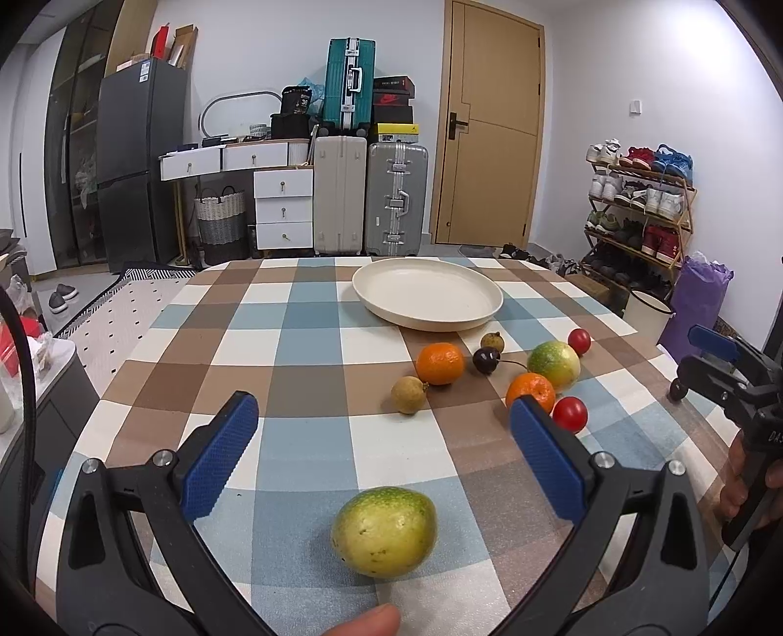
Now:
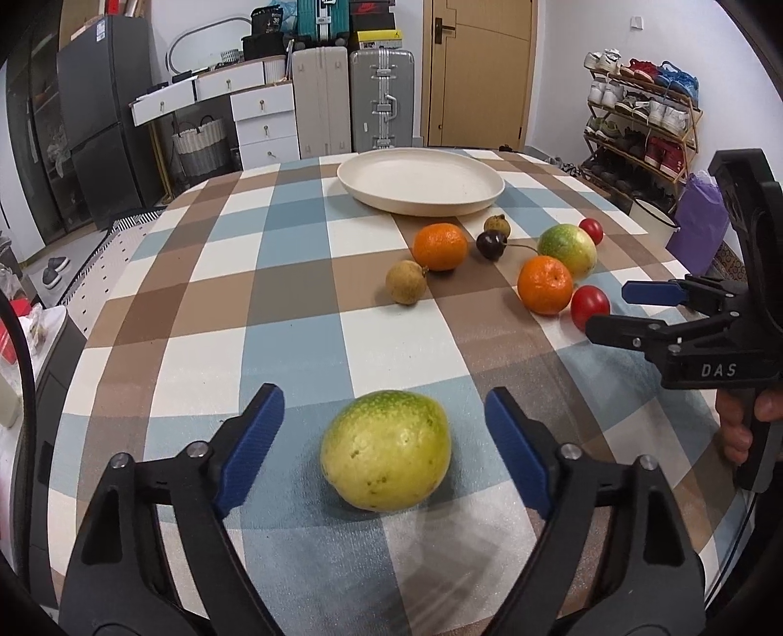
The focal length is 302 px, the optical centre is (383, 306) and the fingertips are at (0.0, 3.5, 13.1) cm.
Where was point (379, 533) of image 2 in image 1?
[373, 596]
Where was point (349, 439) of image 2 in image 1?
[359, 520]
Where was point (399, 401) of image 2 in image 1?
[399, 496]
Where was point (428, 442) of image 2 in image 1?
[420, 526]
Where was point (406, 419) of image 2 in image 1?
[404, 509]
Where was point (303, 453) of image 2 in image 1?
[312, 529]
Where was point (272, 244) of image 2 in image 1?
[289, 343]
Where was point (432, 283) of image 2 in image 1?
[431, 396]
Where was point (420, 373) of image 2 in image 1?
[416, 472]
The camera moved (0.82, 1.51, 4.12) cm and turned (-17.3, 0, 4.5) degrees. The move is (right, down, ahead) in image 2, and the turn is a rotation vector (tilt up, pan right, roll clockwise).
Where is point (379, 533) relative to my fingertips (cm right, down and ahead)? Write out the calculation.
Match in image 1: (373, 596)
Lens distortion: too large to triangulate
Depth by eye ≈ 12.5 cm
Right of the camera ≈ -0.2 cm
Down from the camera ≈ 11.9 cm
From the fingertips = (right, down, depth) - fingertips = (-0.2, 11.9, 12.5) - (0.0, 3.5, 13.1) = (-0.2, 8.4, -0.6) cm
Is that point where the fingertips would close? no
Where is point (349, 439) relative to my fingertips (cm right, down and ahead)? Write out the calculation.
Match in image 1: (359, 520)
Lens distortion: too large to triangulate
Depth by eye ≈ 11.3 cm
Right of the camera ≈ -1.4 cm
Down from the camera ≈ 5.4 cm
From the fingertips = (right, down, depth) - fingertips = (-1.4, 5.4, 11.3) - (0.0, 3.5, 13.1) = (-1.4, 1.9, -1.8) cm
Is that point where the fingertips would close? maybe
